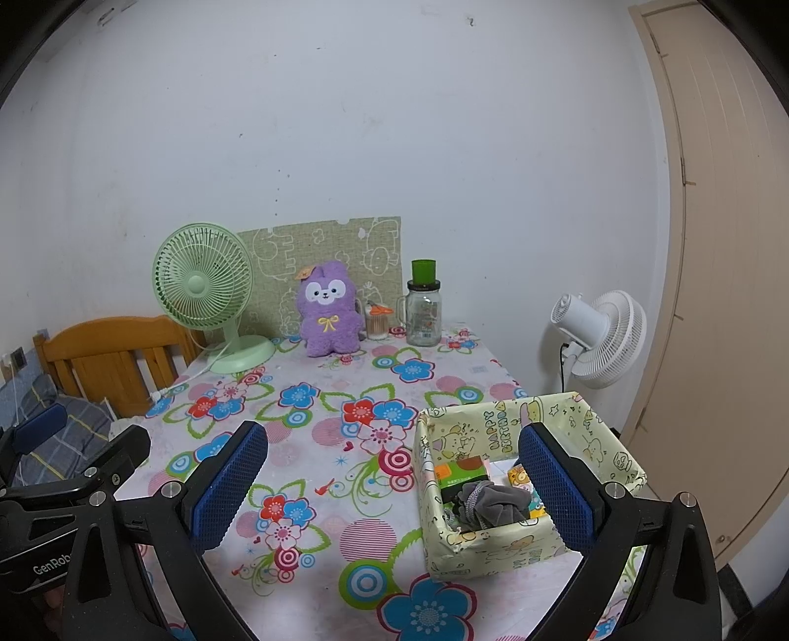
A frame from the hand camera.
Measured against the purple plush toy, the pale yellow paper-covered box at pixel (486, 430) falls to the right in the image.
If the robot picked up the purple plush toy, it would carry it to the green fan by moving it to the left in the frame.
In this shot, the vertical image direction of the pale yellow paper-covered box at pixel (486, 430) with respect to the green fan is down.
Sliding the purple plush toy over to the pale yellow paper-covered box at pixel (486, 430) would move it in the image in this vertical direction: down.
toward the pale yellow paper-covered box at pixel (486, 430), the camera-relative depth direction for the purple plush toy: closer
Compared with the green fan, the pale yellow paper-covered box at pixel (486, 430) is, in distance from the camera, closer.
